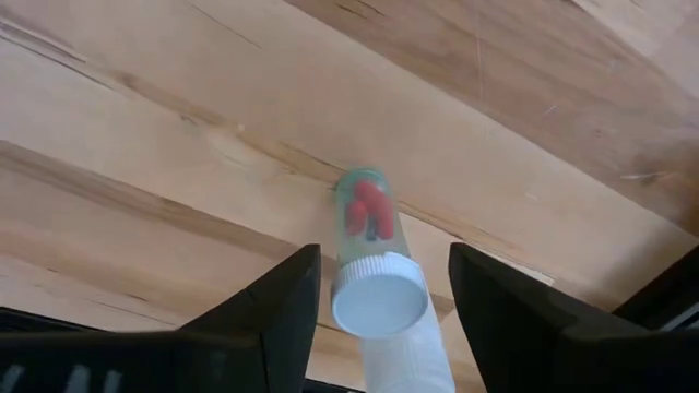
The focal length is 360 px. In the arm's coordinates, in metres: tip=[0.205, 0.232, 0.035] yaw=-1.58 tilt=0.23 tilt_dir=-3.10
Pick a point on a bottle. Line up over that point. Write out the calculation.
Bottle: pixel (374, 278)
Spot straight below the gripper: (390, 256)
Gap right in the image ≈ -0.006 m
Gap up in the image ≈ 0.006 m (as if seen from straight overhead; perspective puts the point's pixel below the landing spot)
Image right, in the arm's axes = (cos(yaw), sin(yaw)) = (cos(-1.58), sin(-1.58)) = (-0.009, -1.000)
Image up, in the arm's axes = (-sin(yaw), cos(yaw)) = (1.000, -0.009)
Move = gap right × image right + gap up × image up = -0.006 × (-0.009, -1.000) + 0.006 × (1.000, -0.009) = (0.006, 0.006) m
Target = tip + move = (0.205, 0.232) + (0.006, 0.006) = (0.211, 0.238) m
Distance to move = √(0.006² + 0.006²) = 0.008 m
Lined up already (within 0.02 m)? 0.008 < 0.02, so yes
